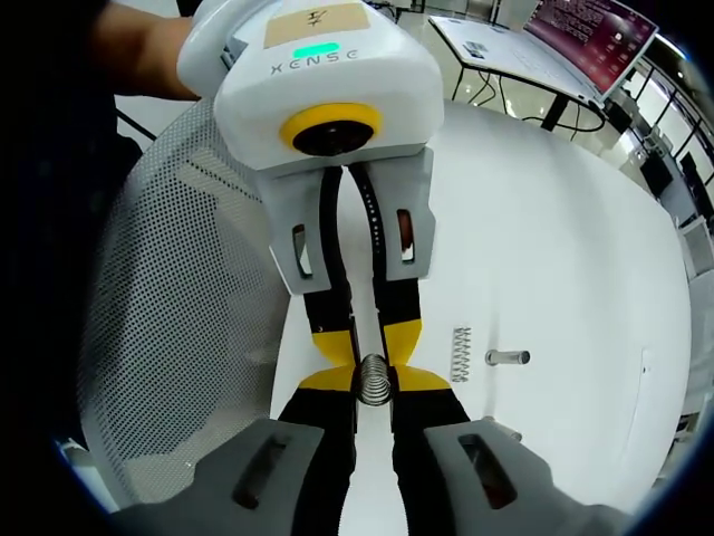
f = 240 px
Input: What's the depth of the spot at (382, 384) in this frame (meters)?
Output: ~0.105 m
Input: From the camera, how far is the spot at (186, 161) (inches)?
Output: ~5.6 in
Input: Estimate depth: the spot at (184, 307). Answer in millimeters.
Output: ~164 mm
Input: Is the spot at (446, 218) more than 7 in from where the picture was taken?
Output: yes
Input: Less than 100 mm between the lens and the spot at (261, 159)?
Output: yes
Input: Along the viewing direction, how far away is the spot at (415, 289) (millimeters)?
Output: ~116 mm
